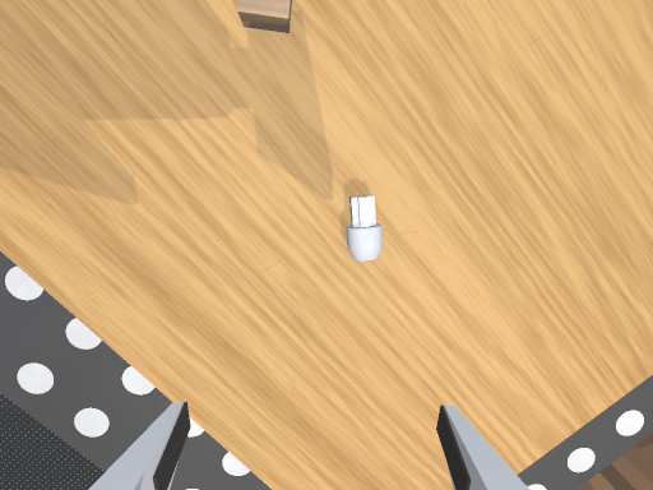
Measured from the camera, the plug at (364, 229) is 7.7 inches away.
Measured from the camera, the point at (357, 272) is 8.4 inches away.
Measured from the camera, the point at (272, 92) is 7.5 inches away.
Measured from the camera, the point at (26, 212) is 7.7 inches away.
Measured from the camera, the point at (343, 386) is 9.0 inches away.
